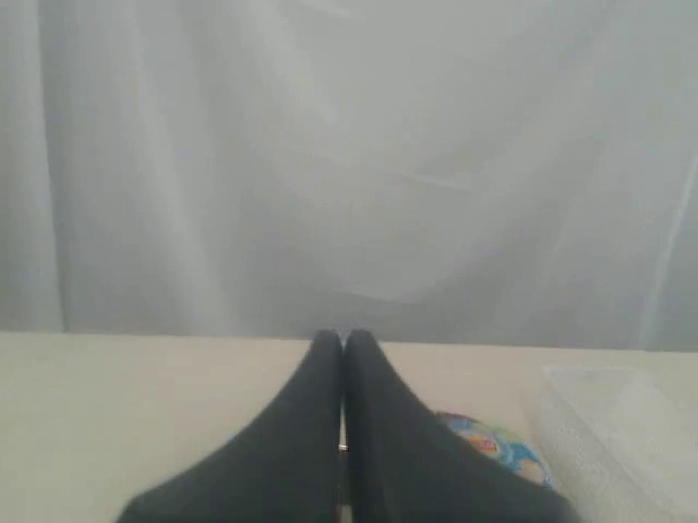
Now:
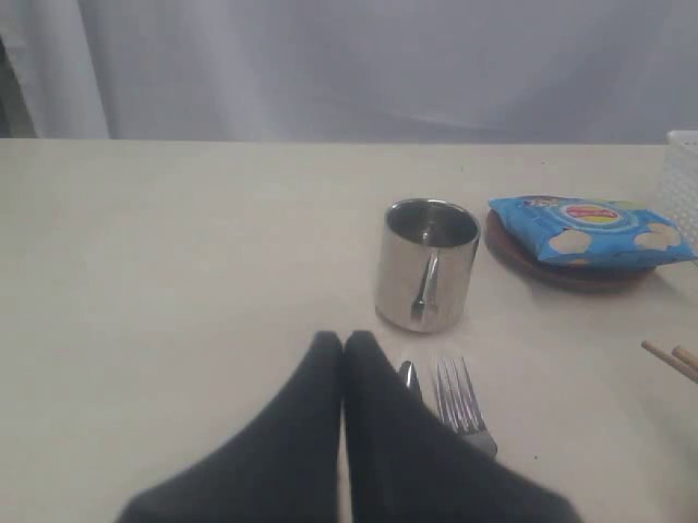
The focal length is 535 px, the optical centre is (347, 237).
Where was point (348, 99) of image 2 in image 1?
[290, 279]
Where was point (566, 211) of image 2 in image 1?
hidden
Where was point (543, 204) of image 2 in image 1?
hidden
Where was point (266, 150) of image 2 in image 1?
[209, 345]
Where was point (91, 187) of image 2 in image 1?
[40, 391]
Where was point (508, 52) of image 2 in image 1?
[431, 248]
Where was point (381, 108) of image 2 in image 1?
[319, 287]
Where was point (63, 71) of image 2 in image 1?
[27, 251]
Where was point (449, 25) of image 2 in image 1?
[381, 225]
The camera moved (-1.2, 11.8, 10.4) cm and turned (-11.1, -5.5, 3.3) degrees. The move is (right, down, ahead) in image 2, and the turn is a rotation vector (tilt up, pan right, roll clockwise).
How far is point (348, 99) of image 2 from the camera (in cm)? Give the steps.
In image 1: (290, 279)
Lens distortion: small
Corrected for the turn = (290, 279) rotated by (11.1, 5.5, -3.3) degrees = (341, 177)
Parallax in y = 177 − 99 = 78 px
Pixels from centre = 177 − 237 = -60 px
Depth = (focal length × move down − pixels from centre × move ahead) ÷ parallax = (535 × 11.8 − (-60) × 10.4) ÷ 78 = (6313 − (-624)) ÷ 78 = 6937 ÷ 78 = 88.9 cm
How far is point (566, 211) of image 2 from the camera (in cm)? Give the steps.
In image 1: hidden, so can't triangulate
Estimated depth ≈ 46.3 cm
